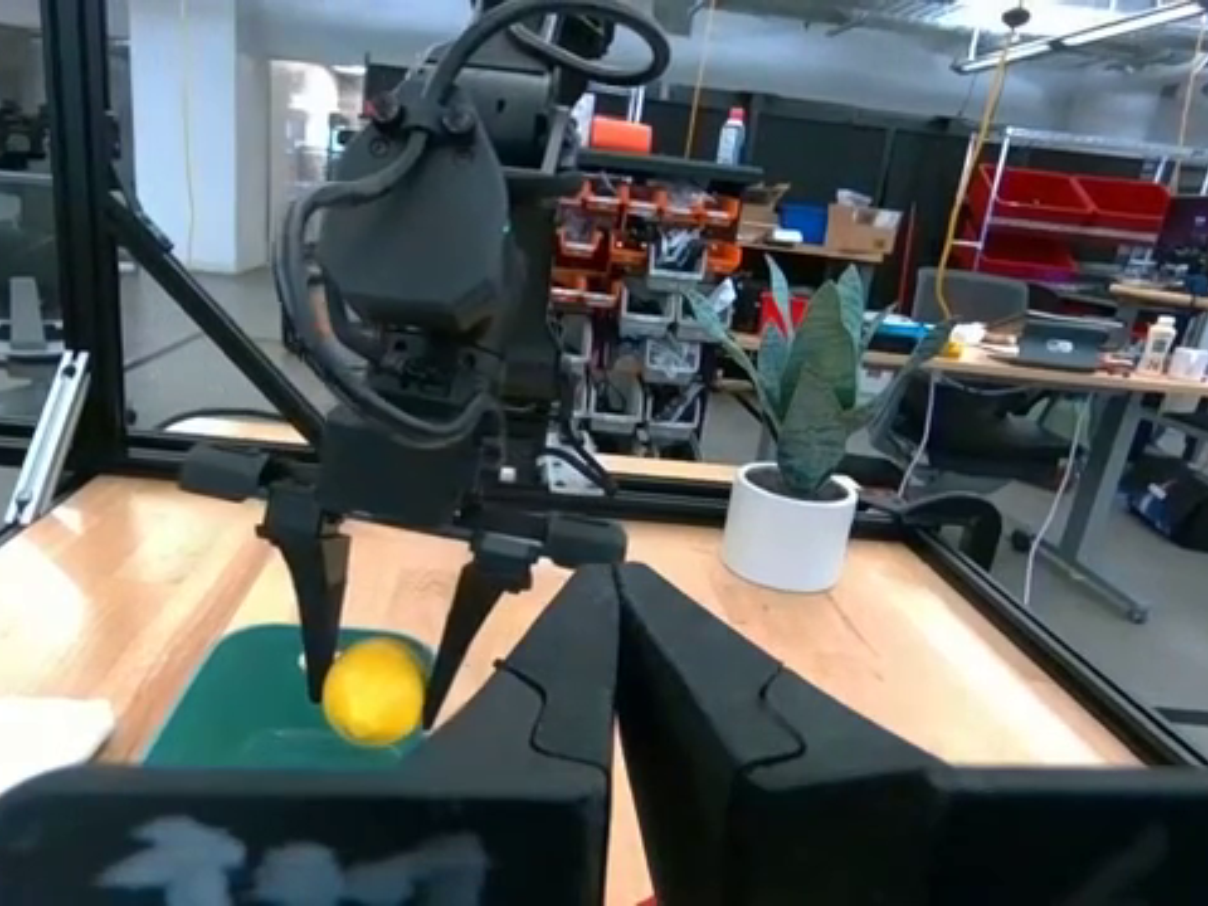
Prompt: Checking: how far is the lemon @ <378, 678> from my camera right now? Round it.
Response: 33 cm

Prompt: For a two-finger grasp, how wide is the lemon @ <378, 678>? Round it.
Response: 4 cm

